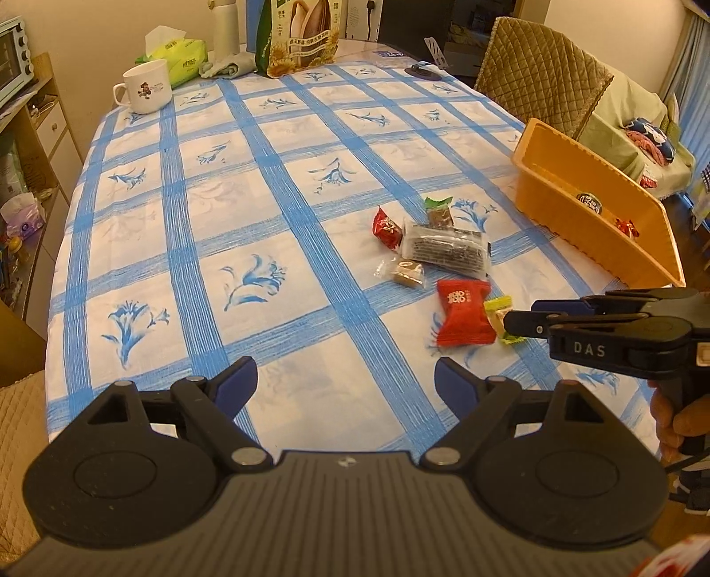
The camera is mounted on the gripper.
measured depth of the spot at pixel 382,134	16.8 in
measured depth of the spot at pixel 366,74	23.1 in
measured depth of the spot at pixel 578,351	5.9 in
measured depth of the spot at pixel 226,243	11.3 in
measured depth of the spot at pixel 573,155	15.5 in
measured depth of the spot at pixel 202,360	8.7 in
